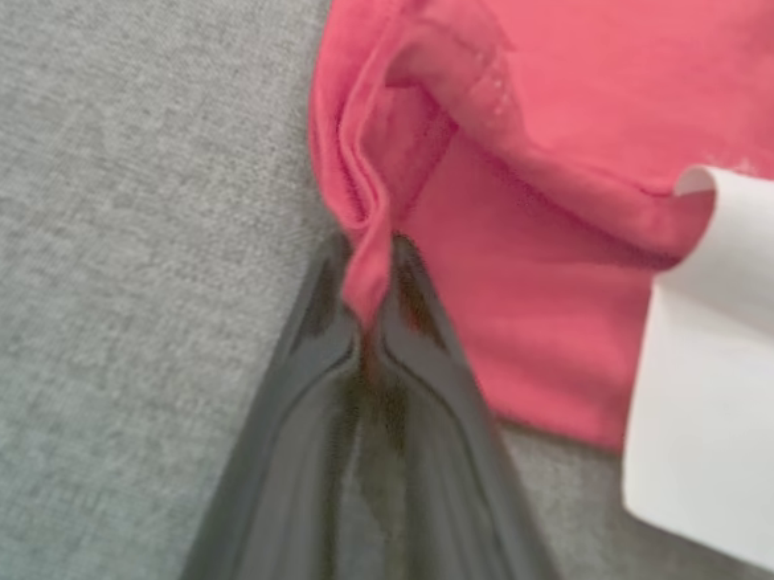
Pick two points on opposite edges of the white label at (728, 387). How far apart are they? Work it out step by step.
Real size ≈ 5.5 cm
Opposite edges: (712, 548), (749, 177)
Size in the image = √((749 − 712)² + (548 − 177)²) = 373 px
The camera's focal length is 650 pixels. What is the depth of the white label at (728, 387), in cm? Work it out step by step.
Depth = focal length × real size ÷ size in the image = 650 × 5.5 ÷ 373 = 9.6 cm
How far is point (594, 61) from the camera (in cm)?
15.1
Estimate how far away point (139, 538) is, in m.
0.073
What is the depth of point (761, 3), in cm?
19.1
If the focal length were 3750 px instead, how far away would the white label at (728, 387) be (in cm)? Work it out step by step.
Depth = focal length × real size ÷ size in the image = 3750 × 5.5 ÷ 373 = 55.3 cm
